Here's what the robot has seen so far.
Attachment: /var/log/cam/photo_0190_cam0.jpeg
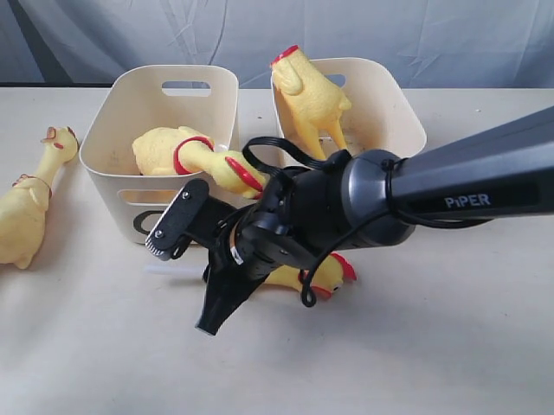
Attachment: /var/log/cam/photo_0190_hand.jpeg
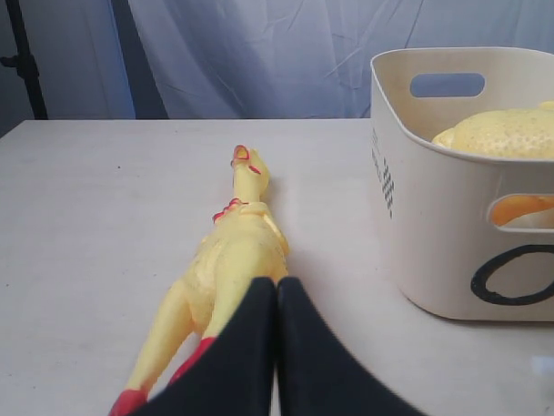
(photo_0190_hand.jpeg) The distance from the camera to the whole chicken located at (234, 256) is 11.9 in.
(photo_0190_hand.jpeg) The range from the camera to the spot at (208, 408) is 2.5 in.
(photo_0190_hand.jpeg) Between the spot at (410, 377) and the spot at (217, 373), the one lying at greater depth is the spot at (410, 377).
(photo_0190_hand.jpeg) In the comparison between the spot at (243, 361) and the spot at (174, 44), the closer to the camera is the spot at (243, 361).
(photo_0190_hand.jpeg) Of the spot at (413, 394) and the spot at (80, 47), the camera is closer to the spot at (413, 394).
